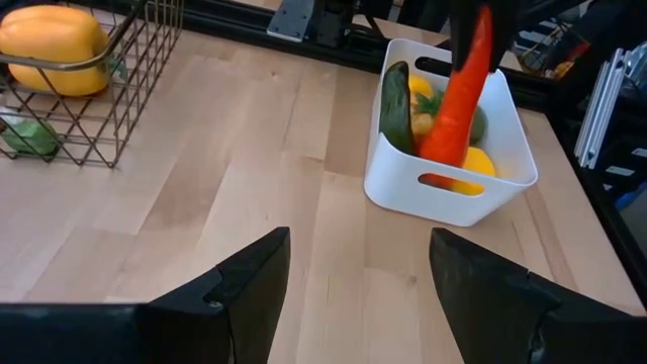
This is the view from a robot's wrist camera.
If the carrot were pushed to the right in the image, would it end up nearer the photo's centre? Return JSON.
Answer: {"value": "no"}
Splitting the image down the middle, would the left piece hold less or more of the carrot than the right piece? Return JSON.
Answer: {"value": "less"}
